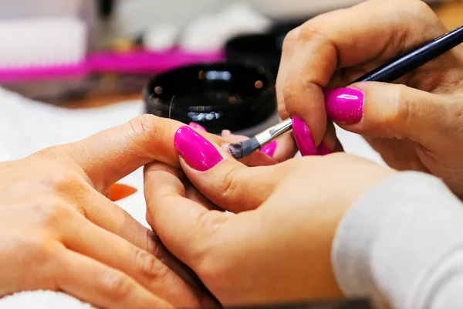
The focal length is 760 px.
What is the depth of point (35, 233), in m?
0.27
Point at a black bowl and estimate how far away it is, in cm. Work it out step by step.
Position in the image: (214, 95)
Edges: (144, 95), (275, 96)
Apparent size = sqrt((275 - 144)^2 + (96 - 95)^2) = 131 px
Real size: about 7.3 cm
Depth = focal length * real size / apparent size = 760 * 7.3 / 131 = 42.4 cm
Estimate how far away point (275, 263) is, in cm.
24.7
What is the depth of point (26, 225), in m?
0.28
